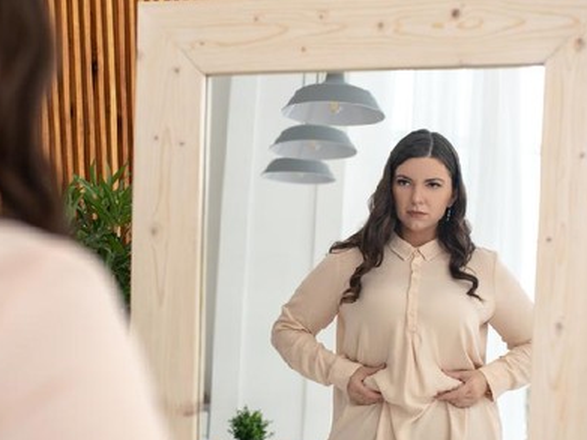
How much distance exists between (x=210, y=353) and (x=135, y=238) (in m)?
0.31

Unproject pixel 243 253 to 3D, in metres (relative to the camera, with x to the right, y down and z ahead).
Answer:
(-0.11, 0.07, 2.19)

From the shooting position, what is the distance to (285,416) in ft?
6.99

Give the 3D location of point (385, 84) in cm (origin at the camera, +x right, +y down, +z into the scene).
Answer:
(18, -27, 205)

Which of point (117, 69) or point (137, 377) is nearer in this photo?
point (137, 377)

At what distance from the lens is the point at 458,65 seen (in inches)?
78.6

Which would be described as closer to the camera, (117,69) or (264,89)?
(264,89)

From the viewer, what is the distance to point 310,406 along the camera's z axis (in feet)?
6.90

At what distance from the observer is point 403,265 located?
6.63ft

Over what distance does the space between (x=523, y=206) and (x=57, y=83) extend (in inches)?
84.9

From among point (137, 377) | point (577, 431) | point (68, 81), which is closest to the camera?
point (137, 377)

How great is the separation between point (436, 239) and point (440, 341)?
0.20 m

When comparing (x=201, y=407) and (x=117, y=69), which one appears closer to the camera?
(x=201, y=407)

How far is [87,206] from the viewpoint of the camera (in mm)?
3021

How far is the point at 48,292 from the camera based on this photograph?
0.59 m

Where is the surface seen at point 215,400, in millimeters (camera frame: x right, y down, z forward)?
(-171, 395, 2213)

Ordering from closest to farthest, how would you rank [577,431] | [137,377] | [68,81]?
1. [137,377]
2. [577,431]
3. [68,81]

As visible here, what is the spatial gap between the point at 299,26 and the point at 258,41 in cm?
10

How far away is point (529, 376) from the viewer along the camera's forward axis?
6.47ft

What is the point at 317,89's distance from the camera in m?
2.10

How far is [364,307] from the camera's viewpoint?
2.05 meters

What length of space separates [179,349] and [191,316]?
0.08 m

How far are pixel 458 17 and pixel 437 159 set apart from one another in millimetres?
280
